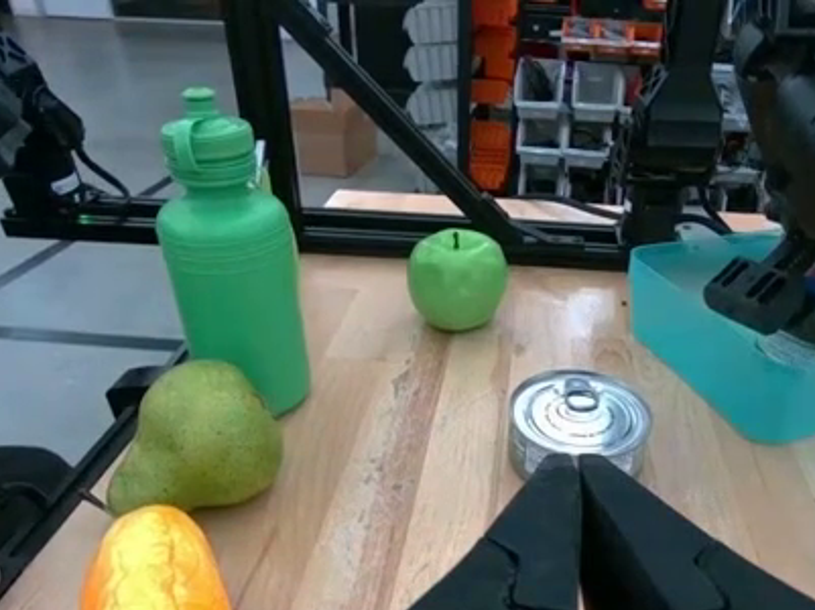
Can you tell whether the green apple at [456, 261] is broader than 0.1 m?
nope
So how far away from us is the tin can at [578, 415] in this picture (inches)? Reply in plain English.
The estimated depth of the tin can at [578, 415] from the camera is 15.5 in.
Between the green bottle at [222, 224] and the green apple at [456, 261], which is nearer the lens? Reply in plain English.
Weighing the green apple at [456, 261] against the green bottle at [222, 224] for camera distance, the nearer is the green bottle.
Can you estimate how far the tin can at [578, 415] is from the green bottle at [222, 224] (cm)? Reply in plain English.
As the crow flies, the green bottle at [222, 224] to the tin can at [578, 415] is 22.8 cm.
